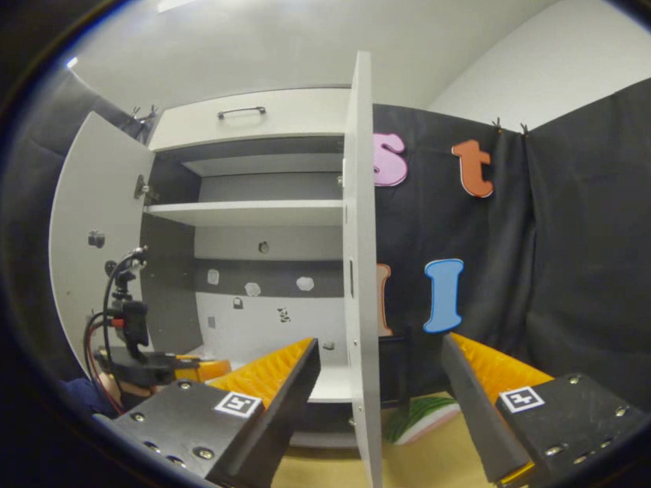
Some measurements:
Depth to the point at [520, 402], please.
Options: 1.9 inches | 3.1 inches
1.9 inches
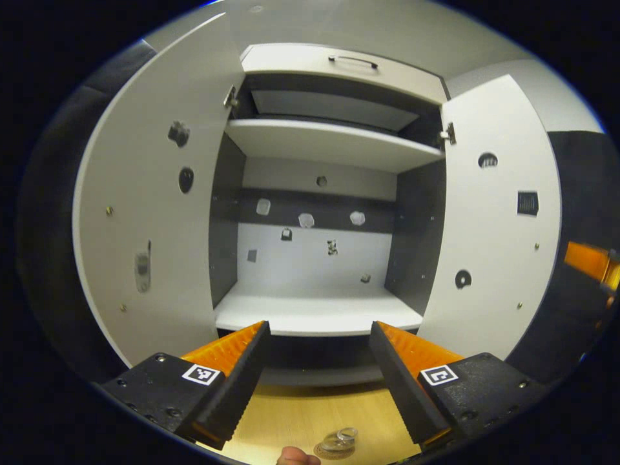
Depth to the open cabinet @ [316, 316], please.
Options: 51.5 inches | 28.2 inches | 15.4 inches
15.4 inches
